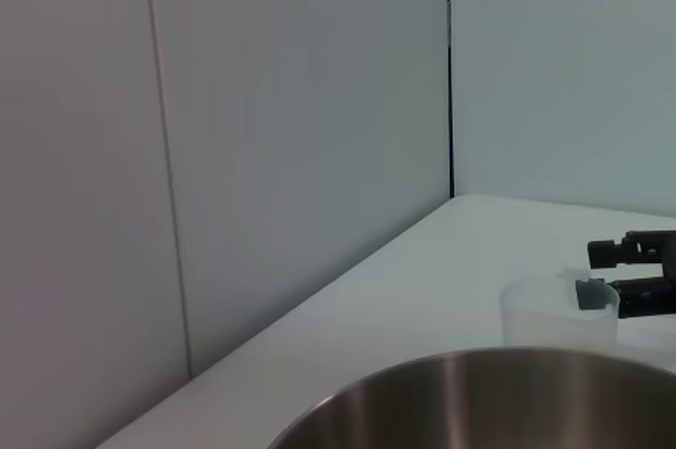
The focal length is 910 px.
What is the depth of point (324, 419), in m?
0.401
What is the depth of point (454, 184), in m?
0.962
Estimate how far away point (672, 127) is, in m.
0.853
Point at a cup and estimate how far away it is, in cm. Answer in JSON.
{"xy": [558, 313], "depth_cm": 55.7}
